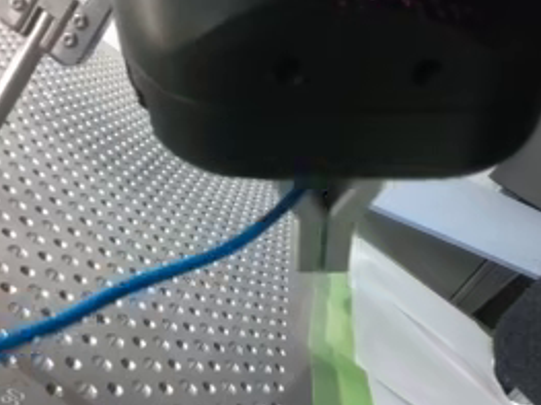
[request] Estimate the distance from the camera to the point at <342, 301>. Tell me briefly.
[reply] 21.3 in or so.
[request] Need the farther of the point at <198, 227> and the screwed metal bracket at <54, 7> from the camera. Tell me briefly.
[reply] My answer is the point at <198, 227>.
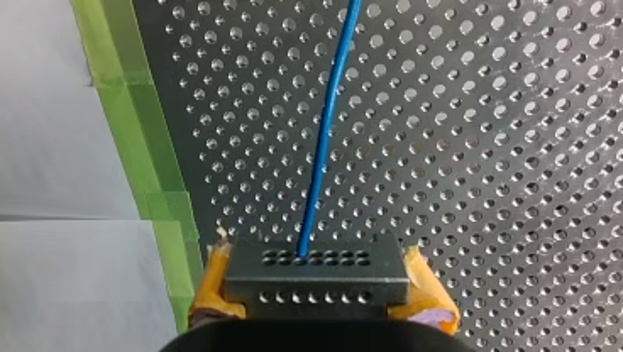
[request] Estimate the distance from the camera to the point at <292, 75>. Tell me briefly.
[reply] 14.9 in or so.
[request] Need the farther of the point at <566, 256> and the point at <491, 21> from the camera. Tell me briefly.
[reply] My answer is the point at <566, 256>.
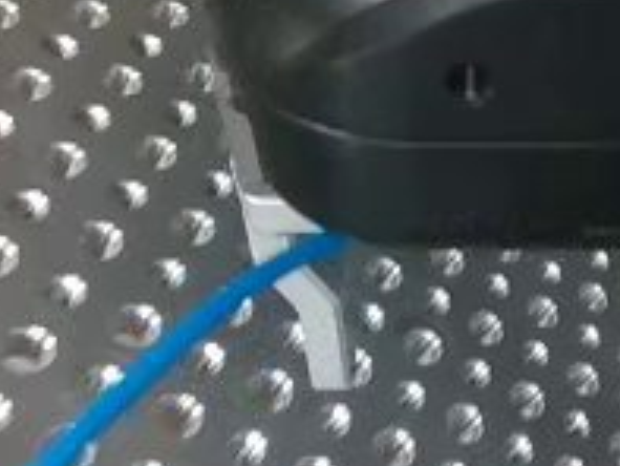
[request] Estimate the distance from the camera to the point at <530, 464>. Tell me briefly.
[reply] 8.1 in or so.
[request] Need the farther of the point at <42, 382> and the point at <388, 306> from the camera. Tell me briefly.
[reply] My answer is the point at <388, 306>.
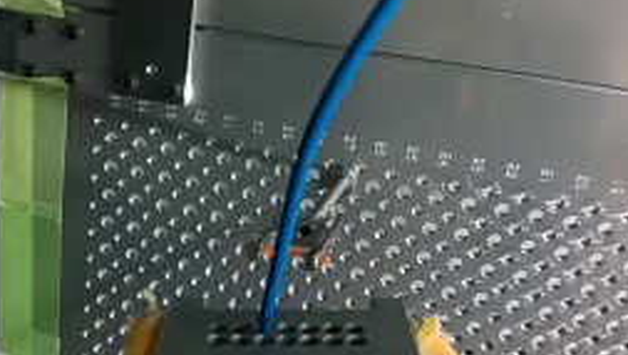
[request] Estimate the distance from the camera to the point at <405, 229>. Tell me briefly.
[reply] 18.8 in or so.
